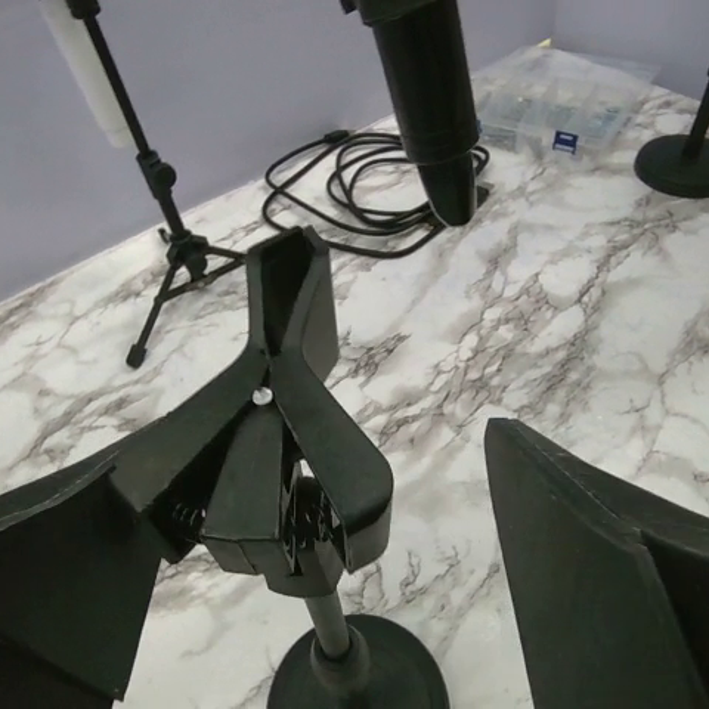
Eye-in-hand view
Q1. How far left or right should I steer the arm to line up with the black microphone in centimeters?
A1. right: 2.5 cm

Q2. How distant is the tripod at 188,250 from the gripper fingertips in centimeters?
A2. 44.9 cm

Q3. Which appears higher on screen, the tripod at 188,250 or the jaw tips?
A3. the tripod at 188,250

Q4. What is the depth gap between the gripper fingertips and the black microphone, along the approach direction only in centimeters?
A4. 13.4 cm

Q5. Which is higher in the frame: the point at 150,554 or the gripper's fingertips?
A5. the gripper's fingertips

